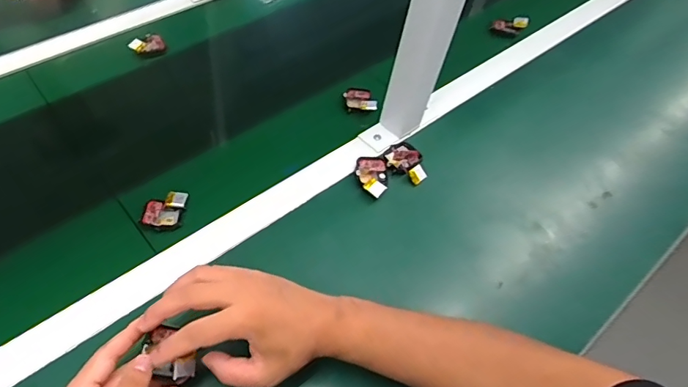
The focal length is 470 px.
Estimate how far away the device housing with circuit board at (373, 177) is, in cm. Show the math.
Opposite edges: (374, 156), (374, 198)
Physical span ≈ 5.1 cm
Apparent span = 198 - 156 = 42 px
Depth = focal length · physical span / apparent span = 470 · 5.1 / 42 = 57.1 cm
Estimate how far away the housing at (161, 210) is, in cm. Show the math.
Opposite edges: (140, 223), (188, 194)
Physical span ≈ 6.5 cm
Apparent span = √((188 - 140)² + (223 - 194)²) = 56 px
Depth = focal length · physical span / apparent span = 470 · 6.5 / 56 = 54.6 cm
